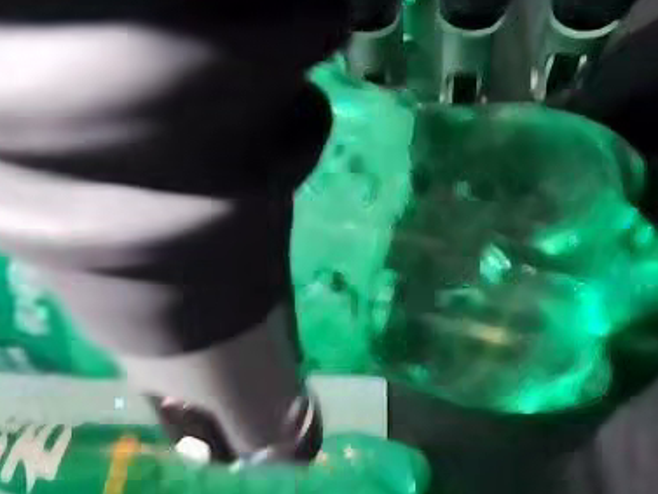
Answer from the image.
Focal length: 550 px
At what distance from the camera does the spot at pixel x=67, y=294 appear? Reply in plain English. The depth is 2.8 inches.
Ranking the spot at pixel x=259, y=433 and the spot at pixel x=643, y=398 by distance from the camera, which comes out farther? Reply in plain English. I'd go with the spot at pixel x=643, y=398.
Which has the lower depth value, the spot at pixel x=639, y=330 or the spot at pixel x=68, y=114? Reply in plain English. That's the spot at pixel x=68, y=114.
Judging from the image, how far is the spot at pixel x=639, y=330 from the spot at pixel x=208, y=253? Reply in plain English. roughly 4.4 inches
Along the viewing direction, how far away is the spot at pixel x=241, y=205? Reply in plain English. The depth is 2.6 inches.
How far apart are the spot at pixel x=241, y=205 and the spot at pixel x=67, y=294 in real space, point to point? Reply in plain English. Roughly 1.0 inches in a straight line.
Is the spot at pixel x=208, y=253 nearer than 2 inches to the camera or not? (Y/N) N.
